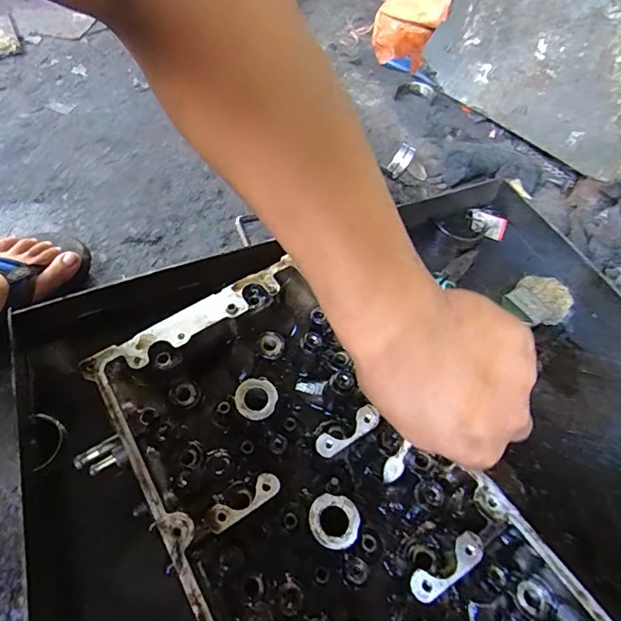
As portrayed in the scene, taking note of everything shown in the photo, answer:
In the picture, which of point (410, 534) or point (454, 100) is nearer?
point (410, 534)

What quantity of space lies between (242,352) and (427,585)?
232mm

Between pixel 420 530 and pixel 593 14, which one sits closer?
pixel 420 530

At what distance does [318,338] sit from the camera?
0.449 m

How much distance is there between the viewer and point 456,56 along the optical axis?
3.050 ft

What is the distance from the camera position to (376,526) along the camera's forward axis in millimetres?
406

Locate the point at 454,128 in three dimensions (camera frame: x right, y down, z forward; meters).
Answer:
(0.253, -0.327, 0.864)

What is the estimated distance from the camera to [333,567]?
1.267ft

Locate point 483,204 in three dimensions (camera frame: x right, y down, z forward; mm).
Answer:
(255, -163, 747)

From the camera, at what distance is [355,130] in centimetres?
22.6

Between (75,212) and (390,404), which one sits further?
(75,212)

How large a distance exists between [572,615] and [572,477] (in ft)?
0.639

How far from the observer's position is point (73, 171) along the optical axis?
2.299ft

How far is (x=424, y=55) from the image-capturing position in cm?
100.3

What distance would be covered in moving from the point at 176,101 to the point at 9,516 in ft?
1.447

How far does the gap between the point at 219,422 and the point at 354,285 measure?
0.258 metres

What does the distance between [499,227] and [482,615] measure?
50.3 centimetres

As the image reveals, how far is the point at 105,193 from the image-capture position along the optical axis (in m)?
0.676

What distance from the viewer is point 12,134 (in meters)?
0.743

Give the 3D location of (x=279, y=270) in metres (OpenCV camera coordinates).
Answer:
(-0.033, -0.042, 0.478)

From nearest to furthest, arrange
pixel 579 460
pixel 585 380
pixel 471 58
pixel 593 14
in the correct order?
1. pixel 579 460
2. pixel 585 380
3. pixel 593 14
4. pixel 471 58

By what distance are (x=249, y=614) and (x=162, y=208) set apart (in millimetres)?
522

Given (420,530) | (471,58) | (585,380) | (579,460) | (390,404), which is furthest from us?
(471,58)
